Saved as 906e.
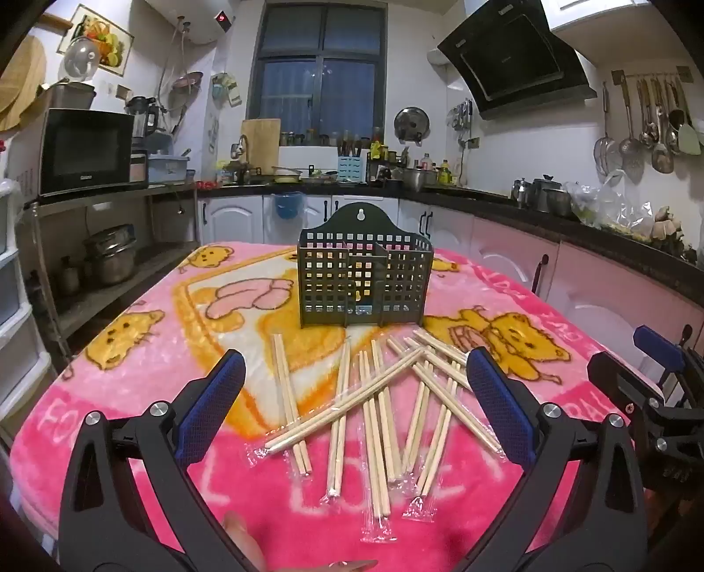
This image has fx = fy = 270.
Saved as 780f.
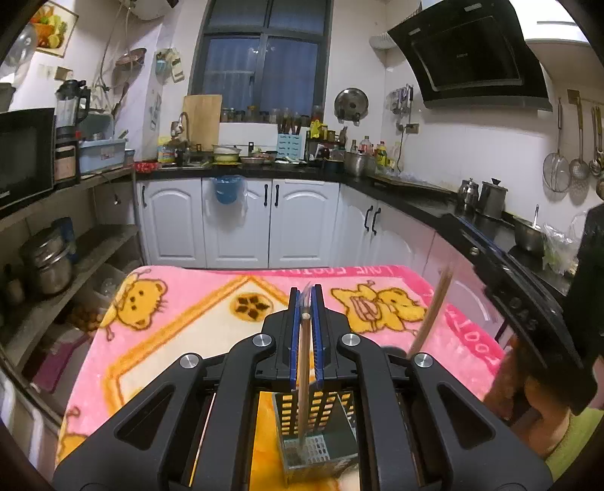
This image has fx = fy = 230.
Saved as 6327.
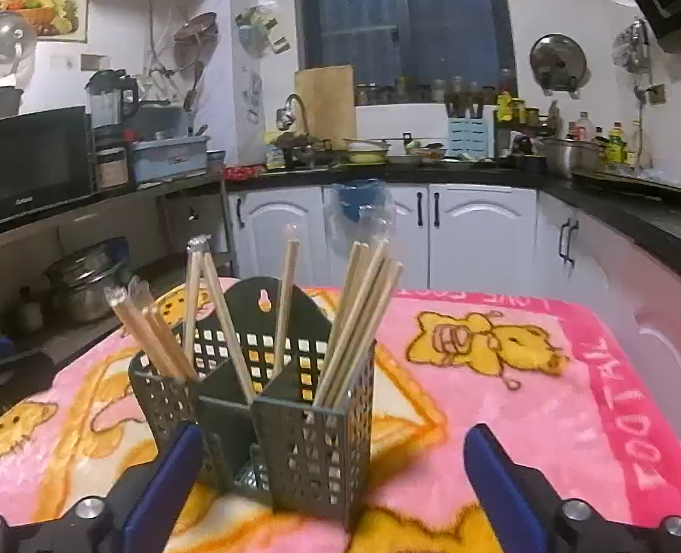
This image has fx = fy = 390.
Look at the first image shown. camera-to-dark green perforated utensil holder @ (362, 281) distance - 0.363 m
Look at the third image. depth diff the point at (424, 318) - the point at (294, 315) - 0.283 m
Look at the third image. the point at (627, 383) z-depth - 0.354 m
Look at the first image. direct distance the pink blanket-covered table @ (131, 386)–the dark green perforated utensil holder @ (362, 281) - 0.316 m
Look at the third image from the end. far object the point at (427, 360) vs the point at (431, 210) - The point at (431, 210)
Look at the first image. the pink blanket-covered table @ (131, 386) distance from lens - 0.198 m
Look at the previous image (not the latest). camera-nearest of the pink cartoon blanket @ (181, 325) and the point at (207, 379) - The point at (207, 379)
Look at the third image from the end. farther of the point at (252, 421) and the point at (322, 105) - The point at (322, 105)
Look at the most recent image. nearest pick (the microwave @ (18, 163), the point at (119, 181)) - The microwave @ (18, 163)
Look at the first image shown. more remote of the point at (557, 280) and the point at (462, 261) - The point at (462, 261)
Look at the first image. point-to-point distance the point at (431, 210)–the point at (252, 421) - 1.158 m
